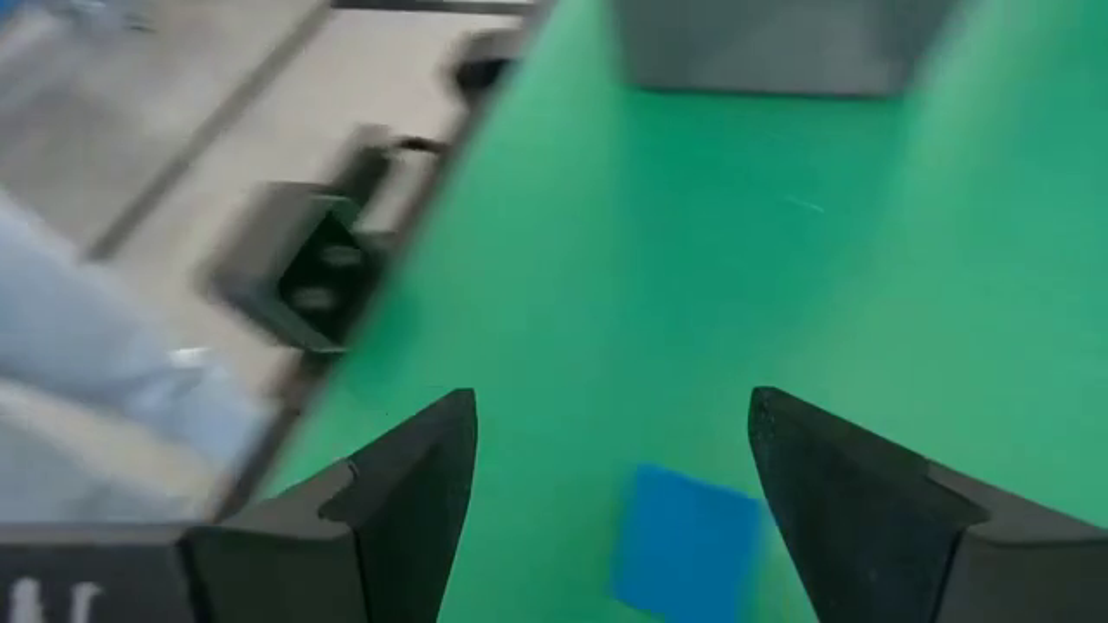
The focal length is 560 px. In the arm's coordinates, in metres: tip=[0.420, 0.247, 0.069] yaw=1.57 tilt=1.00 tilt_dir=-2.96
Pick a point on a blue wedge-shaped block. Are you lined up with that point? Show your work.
Blue wedge-shaped block: pixel (686, 544)
Where the gripper would land, going straight down: (653, 504)
Error right in the picture ~ 0.007 m
Error up in the picture ~ -0.011 m
Picture right, in the arm's axes = (cos(yaw), sin(yaw)) = (cos(1.57), sin(1.57)) = (0.001, 1.000)
Picture up, in the arm's axes = (-sin(yaw), cos(yaw)) = (-1.000, 0.001)
Move = error right * picture right + error up * picture up = 0.007 * (0.001, 1.000) + (-0.011) * (-1.000, 0.001) = (0.011, 0.007) m
Target = tip + move = (0.420, 0.247) + (0.011, 0.007) = (0.431, 0.254) m
Distance to move = sqrt(0.011**2 + 0.007**2) = 0.013 m
Lined up (within 0.02 m)? 0.013 < 0.02, so yes
